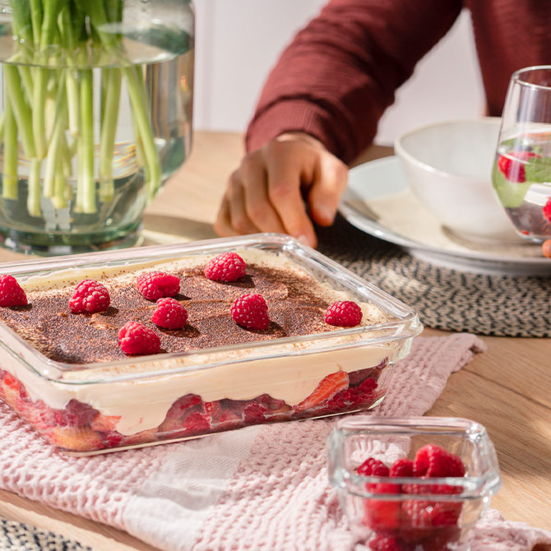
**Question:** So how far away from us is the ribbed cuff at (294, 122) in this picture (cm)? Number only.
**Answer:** 122.4

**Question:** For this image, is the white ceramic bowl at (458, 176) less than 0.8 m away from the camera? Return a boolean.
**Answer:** false

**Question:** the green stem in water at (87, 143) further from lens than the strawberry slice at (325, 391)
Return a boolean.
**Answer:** true

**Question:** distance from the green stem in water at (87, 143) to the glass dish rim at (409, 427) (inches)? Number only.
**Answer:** 14.9

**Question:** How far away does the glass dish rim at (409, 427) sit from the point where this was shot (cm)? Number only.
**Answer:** 69.4

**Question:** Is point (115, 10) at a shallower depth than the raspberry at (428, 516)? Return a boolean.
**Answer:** false

